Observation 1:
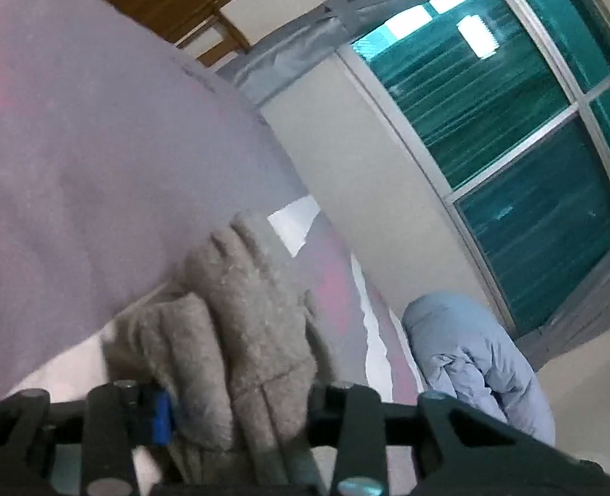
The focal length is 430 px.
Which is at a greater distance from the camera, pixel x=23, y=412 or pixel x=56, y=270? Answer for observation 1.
pixel x=56, y=270
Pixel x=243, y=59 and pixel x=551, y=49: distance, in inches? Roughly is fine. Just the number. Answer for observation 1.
57
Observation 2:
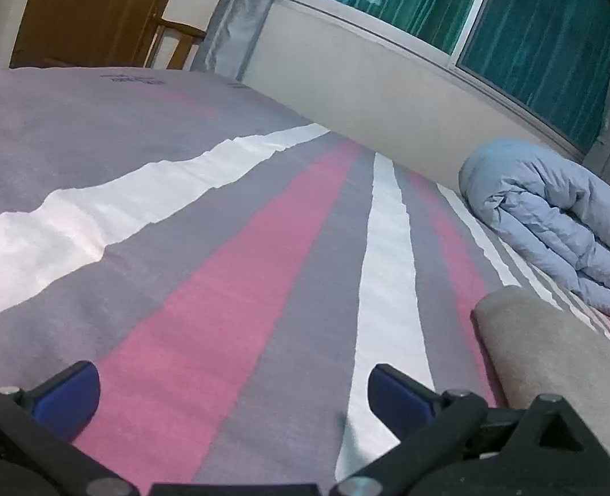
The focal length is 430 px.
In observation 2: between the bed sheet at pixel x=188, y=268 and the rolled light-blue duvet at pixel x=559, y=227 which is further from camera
rolled light-blue duvet
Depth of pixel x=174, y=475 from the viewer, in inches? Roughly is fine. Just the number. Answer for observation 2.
5
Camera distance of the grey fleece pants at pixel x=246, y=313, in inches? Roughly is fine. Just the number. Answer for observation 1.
5
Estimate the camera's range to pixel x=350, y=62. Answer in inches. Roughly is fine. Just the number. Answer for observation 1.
64
